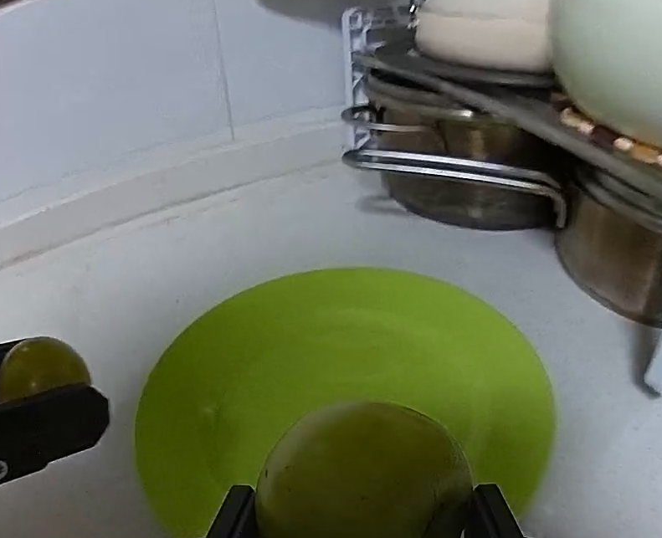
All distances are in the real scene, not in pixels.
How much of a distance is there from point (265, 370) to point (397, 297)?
0.314 ft

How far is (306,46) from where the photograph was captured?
1.614ft

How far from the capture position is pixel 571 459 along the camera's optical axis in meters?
0.23

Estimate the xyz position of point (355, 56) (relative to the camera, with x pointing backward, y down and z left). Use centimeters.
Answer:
(-46.9, -20.6, -2.0)

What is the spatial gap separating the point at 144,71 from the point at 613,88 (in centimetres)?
39.5

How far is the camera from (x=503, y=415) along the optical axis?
0.793ft

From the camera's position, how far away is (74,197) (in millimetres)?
459

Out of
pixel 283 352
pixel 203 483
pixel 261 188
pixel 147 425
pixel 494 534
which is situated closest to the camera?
pixel 494 534

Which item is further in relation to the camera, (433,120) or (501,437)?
(433,120)

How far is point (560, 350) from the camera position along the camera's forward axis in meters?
0.29

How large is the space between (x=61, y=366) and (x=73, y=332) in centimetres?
25.8

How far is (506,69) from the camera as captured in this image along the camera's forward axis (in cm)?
34.5

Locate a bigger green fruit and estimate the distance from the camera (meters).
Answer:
(364,505), 0.085 meters

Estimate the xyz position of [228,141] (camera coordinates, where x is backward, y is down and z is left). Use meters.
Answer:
(-0.511, -0.132, 0.105)

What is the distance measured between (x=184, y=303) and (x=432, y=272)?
18.2 cm

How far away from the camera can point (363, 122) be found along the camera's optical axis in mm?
401

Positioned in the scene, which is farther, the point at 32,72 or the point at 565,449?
the point at 32,72

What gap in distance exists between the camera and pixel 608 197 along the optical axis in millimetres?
289
